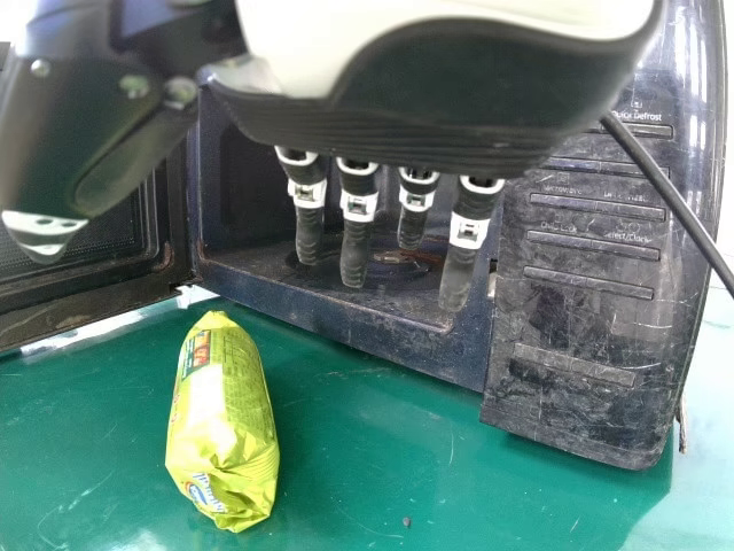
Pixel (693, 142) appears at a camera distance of 152 mm.
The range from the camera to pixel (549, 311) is 202 mm.
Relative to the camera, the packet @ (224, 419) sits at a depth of 167 mm.
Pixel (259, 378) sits 222 mm from the camera.
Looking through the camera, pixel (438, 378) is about 287 mm away.
